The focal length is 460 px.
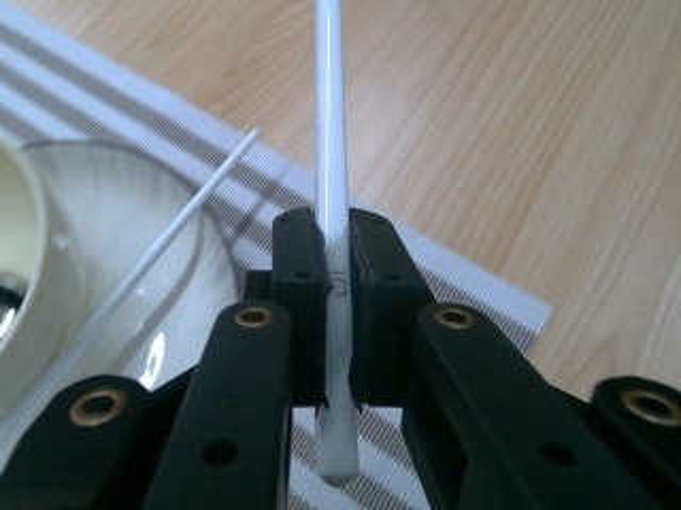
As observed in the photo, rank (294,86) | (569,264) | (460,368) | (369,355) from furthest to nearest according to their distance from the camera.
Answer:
1. (294,86)
2. (569,264)
3. (369,355)
4. (460,368)

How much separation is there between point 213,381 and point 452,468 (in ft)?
0.127

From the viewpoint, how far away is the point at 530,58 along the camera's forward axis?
0.872ft

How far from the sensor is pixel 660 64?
0.265 m

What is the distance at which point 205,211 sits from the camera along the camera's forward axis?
19.4 cm

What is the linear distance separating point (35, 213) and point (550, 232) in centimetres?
23.6

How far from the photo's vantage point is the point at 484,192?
235 millimetres

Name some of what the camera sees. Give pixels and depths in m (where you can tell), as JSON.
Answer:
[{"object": "chopstick", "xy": [330, 107]}, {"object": "white plate", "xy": [167, 266], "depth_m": 0.209}]

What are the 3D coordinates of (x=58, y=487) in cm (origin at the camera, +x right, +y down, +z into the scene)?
(-3.0, 2.5, 4.6)

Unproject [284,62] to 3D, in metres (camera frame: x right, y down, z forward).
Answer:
(-0.033, -0.111, 0.264)

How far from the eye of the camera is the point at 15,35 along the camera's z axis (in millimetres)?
271

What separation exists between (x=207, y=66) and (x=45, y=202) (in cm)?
14.8

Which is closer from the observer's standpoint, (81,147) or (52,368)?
(52,368)

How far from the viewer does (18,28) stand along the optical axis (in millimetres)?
273

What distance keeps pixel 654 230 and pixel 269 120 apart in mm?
197

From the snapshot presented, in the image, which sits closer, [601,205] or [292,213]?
[292,213]

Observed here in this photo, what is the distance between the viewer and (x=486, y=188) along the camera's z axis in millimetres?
236

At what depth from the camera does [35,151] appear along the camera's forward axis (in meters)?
0.205
